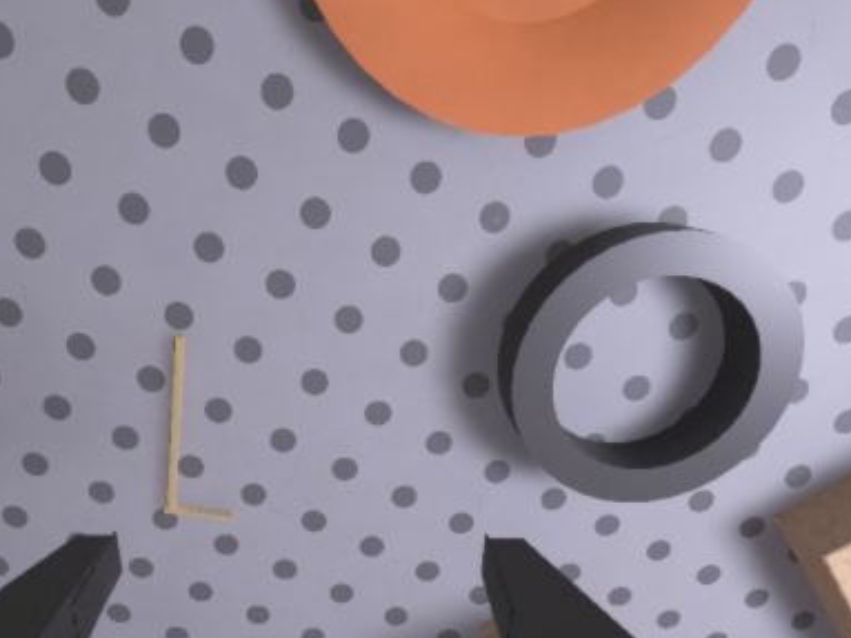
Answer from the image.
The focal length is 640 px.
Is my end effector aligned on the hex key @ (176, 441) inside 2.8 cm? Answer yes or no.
No.
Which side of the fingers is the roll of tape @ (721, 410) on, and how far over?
Roughly 15.8 cm right.
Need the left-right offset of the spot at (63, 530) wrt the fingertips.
Estimate: 11.7 cm left.
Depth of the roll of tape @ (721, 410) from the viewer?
Somewhere near 25.1 cm.
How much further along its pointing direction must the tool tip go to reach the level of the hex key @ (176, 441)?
The hex key @ (176, 441) is 11.6 cm ahead.
